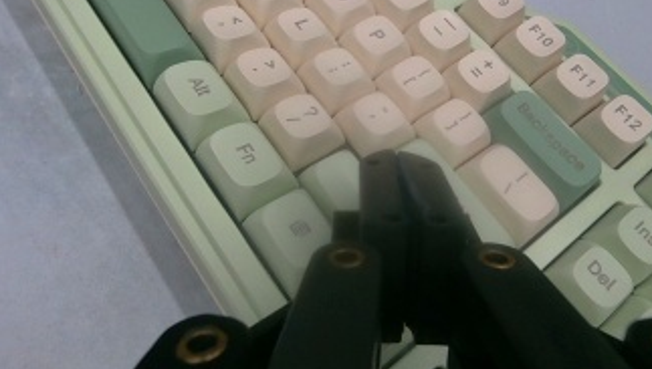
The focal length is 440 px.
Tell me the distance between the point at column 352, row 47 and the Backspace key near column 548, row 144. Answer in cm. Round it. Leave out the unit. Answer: 6
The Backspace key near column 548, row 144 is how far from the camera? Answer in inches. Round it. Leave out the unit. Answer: 5
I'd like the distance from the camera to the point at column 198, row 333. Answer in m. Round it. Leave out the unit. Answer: 0.06
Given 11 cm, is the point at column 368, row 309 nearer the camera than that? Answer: yes
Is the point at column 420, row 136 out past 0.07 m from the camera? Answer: yes
